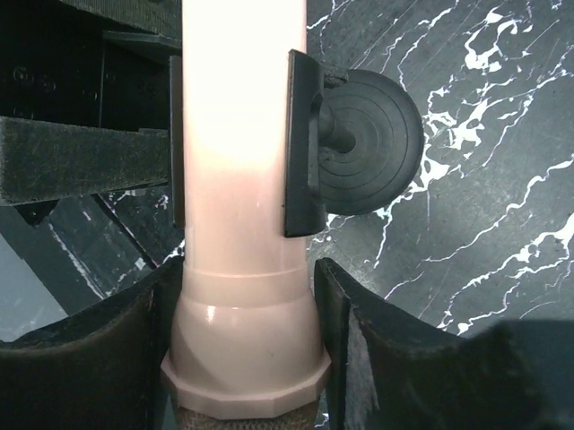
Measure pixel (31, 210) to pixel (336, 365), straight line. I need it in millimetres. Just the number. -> 426
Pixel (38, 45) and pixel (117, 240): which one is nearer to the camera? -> pixel (38, 45)
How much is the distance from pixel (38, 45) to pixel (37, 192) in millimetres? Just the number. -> 41
